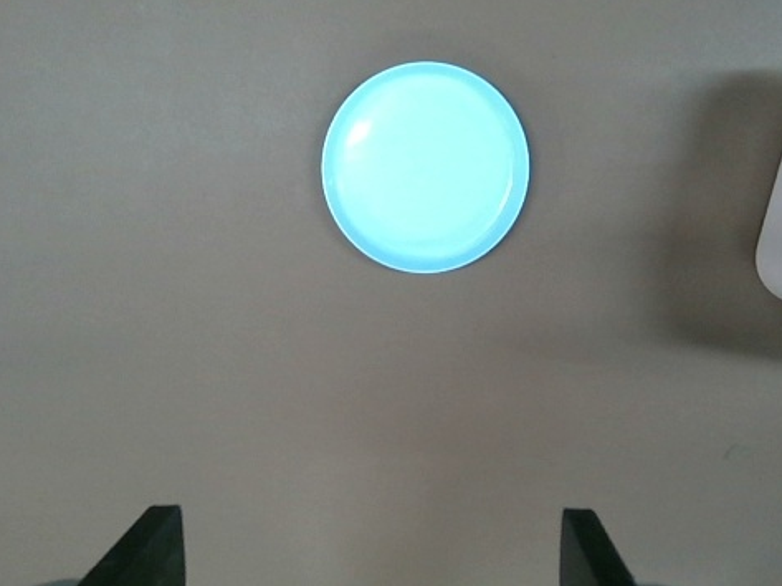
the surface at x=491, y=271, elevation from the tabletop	0.0 cm
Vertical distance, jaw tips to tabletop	45.7 cm
